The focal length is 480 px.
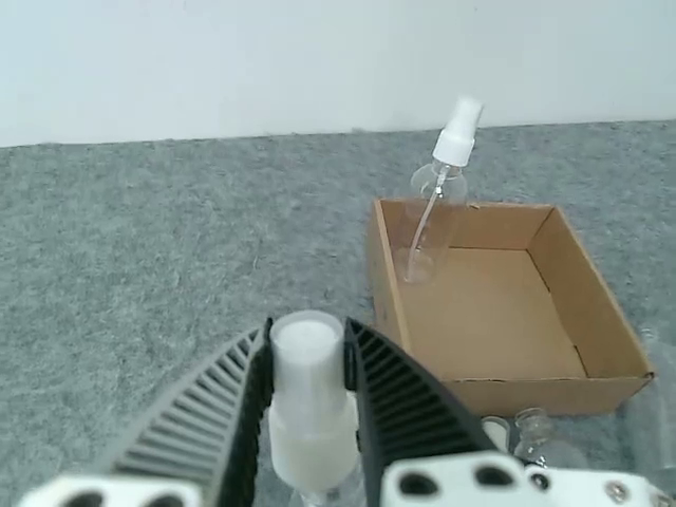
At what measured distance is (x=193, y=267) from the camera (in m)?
0.403

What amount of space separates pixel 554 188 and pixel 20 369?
0.521 metres

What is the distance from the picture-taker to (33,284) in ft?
1.234

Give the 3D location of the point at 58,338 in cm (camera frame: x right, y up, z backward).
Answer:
(-20.2, -5.9, -34.8)

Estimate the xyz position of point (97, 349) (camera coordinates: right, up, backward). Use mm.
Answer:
(-173, -66, -345)

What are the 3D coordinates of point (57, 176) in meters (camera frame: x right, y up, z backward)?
(-0.273, 0.079, -0.468)

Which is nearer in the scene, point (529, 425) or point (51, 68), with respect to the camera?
point (529, 425)

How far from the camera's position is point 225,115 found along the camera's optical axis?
57.5cm

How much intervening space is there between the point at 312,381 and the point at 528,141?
0.546 meters

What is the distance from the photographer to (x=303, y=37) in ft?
1.752

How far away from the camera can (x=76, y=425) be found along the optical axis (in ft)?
1.026

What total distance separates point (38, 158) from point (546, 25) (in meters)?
0.582

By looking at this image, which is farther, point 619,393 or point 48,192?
point 48,192

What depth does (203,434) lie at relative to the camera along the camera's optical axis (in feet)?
0.282

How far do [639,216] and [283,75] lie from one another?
0.421m

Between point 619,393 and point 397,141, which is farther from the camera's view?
point 397,141

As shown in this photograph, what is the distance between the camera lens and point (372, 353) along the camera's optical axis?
0.378 feet

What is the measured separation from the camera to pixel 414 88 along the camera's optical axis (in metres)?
0.600

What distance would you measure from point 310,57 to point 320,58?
0.040ft

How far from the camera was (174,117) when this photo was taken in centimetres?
56.2

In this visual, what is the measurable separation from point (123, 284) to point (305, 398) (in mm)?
302
